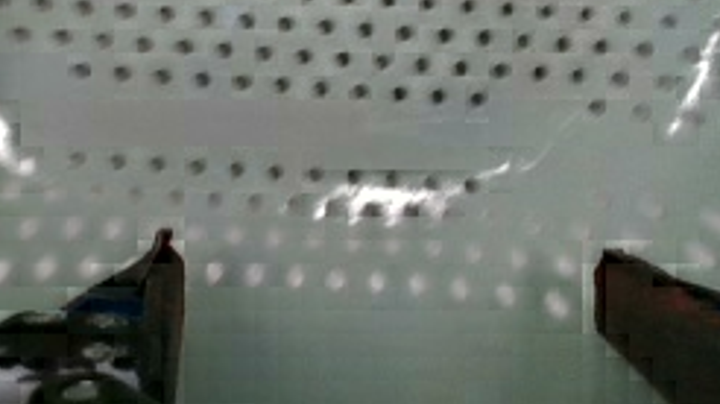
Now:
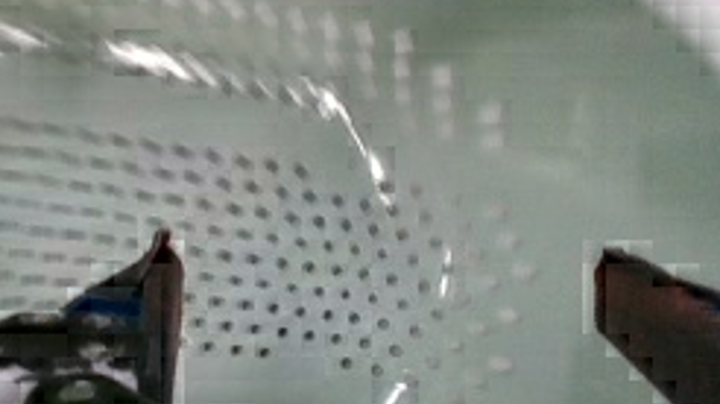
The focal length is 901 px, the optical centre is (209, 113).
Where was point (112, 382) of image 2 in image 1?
on the gripper
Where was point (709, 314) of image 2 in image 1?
on the gripper
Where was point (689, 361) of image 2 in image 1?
on the gripper
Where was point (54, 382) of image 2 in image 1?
on the gripper
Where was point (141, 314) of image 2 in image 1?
on the gripper
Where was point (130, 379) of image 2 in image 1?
on the gripper
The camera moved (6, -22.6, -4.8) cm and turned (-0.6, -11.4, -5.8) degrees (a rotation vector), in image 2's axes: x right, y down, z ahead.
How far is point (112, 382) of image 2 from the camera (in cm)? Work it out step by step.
Same point in image 1: it moves with the camera, so can't triangulate
Estimated depth ~ 10.6 cm
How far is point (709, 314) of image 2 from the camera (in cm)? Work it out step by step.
Same point in image 1: it moves with the camera, so can't triangulate
Estimated depth ~ 13.6 cm
